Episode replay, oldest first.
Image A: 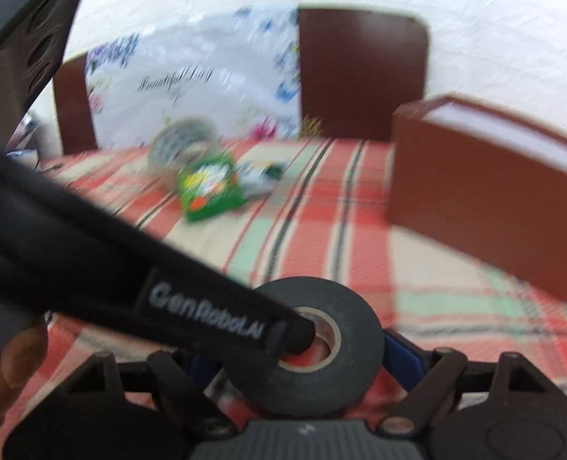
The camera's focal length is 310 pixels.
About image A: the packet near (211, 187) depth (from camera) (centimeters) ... 28.7
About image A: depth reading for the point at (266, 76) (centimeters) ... 47.3
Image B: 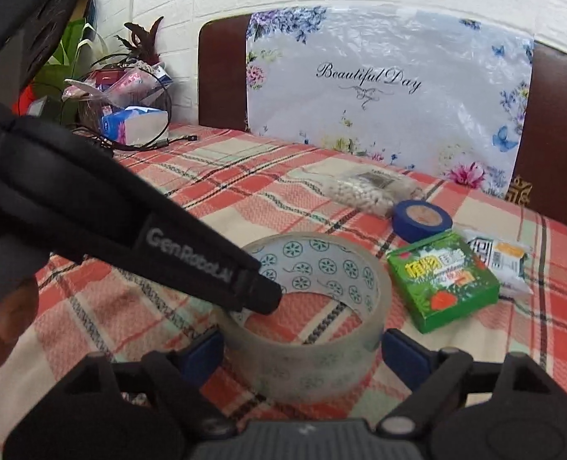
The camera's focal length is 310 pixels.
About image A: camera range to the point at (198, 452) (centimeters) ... 4.4
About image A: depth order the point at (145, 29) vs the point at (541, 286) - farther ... point at (145, 29)
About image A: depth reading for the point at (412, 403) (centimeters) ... 5.9
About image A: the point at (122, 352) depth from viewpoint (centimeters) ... 15.7
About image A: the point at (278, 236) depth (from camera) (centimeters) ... 25.8
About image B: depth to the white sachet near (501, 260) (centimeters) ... 19.2
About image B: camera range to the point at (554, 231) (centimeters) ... 26.3
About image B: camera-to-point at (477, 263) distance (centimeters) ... 17.4
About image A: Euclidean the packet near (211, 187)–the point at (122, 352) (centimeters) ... 17.3
